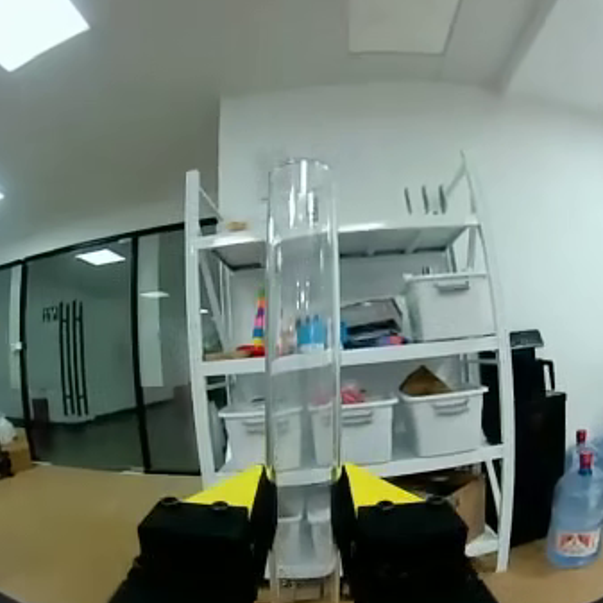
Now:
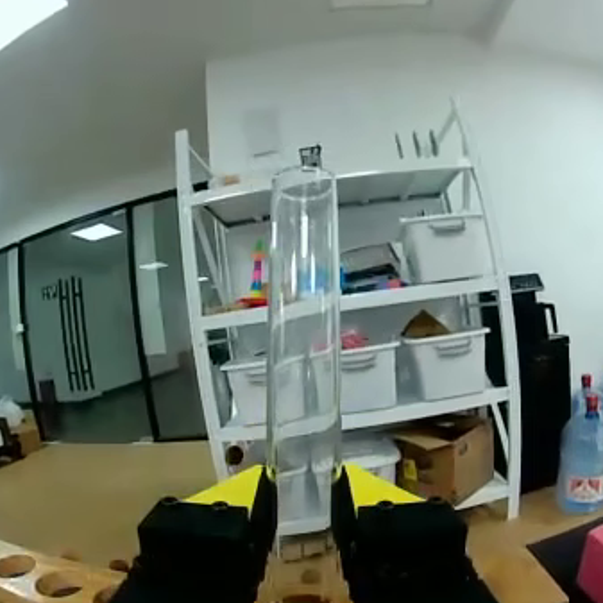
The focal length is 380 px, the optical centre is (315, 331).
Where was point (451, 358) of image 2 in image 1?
[448, 416]
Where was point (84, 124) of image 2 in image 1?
[97, 149]
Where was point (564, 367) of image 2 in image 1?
[559, 424]
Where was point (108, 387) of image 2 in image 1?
[101, 412]
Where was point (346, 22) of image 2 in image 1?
[362, 67]
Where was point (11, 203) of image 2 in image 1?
[18, 220]
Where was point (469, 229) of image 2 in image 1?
[473, 289]
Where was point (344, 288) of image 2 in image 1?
[345, 339]
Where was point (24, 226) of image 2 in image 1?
[29, 244]
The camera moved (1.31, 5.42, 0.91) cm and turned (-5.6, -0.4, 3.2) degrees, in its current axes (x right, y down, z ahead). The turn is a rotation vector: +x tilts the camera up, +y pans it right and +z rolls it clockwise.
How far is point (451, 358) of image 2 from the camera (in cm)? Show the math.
Match in image 1: (448, 416)
Lens distortion: too large to triangulate
Depth by eye ~ 125.5 cm
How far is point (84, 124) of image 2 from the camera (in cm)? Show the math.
Match in image 1: (97, 149)
Lens distortion: too large to triangulate
Depth by eye ~ 212.0 cm
